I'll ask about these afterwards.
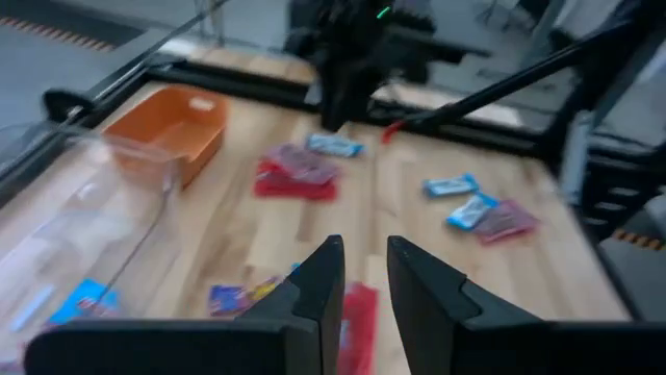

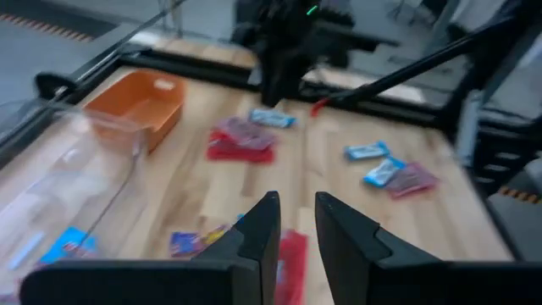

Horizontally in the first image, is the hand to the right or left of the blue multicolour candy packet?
Left.
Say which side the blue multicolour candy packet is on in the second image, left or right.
Right.
